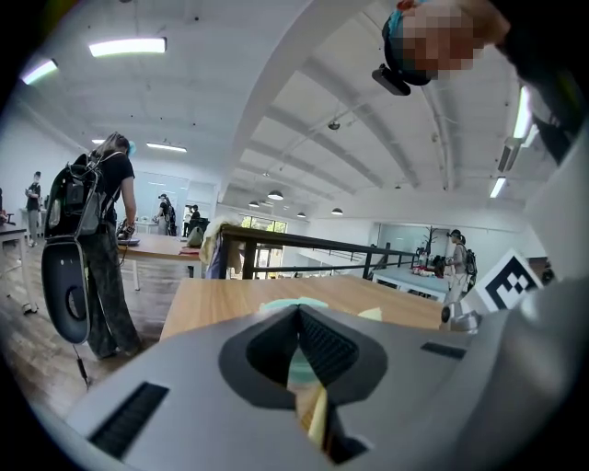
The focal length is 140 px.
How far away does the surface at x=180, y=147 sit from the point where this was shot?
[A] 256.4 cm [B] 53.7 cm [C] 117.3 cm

A

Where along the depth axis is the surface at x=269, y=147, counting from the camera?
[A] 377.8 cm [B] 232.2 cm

A

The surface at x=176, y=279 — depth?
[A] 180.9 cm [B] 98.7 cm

A

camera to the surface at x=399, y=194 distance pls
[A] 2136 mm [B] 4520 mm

B

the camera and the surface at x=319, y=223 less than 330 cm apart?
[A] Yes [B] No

B

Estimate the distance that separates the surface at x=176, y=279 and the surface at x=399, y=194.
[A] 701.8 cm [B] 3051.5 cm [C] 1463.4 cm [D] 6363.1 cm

A

